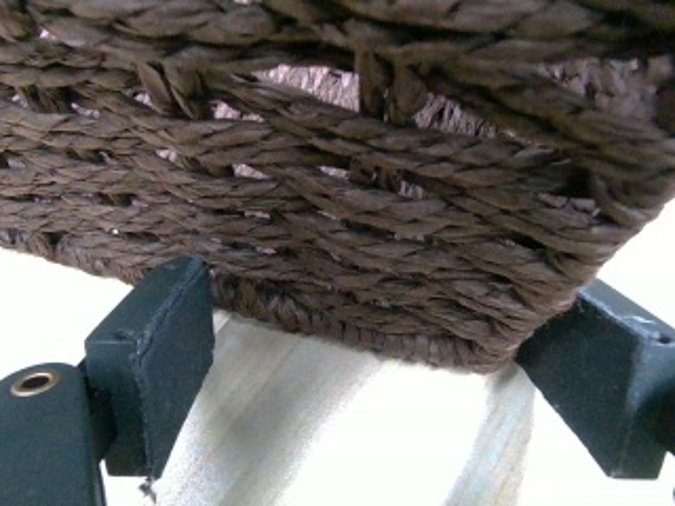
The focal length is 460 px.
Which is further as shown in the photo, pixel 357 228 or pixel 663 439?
pixel 357 228

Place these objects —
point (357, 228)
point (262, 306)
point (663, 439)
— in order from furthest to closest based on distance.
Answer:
point (262, 306), point (357, 228), point (663, 439)

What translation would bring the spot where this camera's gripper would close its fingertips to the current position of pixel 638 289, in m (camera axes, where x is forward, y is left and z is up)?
(0.003, -0.069, -0.002)

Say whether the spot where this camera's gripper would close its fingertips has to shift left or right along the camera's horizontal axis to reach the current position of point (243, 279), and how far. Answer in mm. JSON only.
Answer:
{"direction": "left", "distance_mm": 27}

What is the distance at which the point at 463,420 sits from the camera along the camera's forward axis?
10.0cm

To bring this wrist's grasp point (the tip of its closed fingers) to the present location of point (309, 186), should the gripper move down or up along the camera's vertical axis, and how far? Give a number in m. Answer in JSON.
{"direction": "up", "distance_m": 0.019}

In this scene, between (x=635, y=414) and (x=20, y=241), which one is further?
(x=20, y=241)

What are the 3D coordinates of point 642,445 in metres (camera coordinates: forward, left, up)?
(0.066, -0.043, -0.028)

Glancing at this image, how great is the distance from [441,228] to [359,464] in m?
0.053

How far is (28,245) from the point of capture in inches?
4.47

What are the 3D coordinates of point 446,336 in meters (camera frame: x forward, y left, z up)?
(0.099, -0.023, -0.018)

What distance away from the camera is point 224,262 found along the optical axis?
9.9 cm

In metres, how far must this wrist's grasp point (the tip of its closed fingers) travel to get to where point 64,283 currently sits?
0.077

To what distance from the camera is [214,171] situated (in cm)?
8.2

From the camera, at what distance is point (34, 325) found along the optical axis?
11.0cm

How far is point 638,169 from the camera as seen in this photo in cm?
5.7

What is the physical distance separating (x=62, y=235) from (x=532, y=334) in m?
0.109

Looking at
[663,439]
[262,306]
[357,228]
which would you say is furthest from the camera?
[262,306]

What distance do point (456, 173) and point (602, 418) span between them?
4.2 cm

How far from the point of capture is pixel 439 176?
6.9 cm

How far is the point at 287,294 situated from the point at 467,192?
1.88 inches

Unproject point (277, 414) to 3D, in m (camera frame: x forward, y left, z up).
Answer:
(0.101, 0.013, -0.036)

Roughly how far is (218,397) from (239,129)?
0.061 m

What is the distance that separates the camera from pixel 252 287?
0.337 ft

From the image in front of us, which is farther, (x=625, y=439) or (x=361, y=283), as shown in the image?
(x=361, y=283)

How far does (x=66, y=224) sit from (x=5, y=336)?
3.2 centimetres

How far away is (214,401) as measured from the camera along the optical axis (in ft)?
0.334
